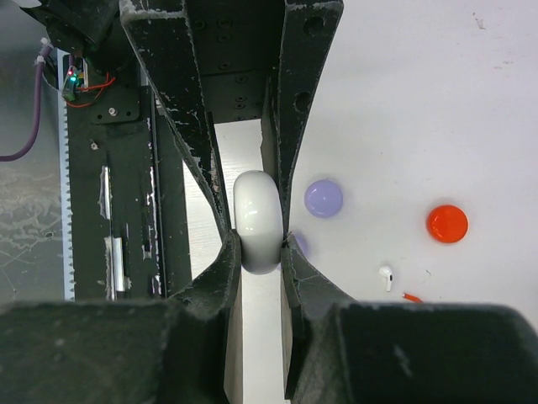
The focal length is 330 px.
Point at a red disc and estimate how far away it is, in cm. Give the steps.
Pixel: (447, 223)
Opposite edges: (427, 223), (467, 223)
Size in the image = 467 - 427 = 40 px
Real size ≈ 4.9 cm
Distance = focal length · real size / size in the image = 330 · 4.9 / 40 = 40.4 cm
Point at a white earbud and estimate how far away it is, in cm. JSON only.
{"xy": [385, 271], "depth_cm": 42.2}
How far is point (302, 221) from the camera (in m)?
0.432
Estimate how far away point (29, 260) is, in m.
0.433
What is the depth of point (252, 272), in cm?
14.4
